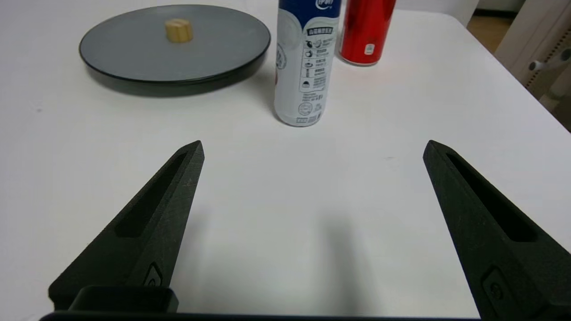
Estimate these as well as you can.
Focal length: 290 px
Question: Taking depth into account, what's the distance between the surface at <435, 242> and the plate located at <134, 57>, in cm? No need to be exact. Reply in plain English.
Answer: It's about 38 centimeters.

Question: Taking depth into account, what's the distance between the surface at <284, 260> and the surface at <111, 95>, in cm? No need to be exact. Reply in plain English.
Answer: It's about 27 centimeters.

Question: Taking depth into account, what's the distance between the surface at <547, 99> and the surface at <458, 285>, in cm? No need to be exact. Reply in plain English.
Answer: It's about 111 centimeters.

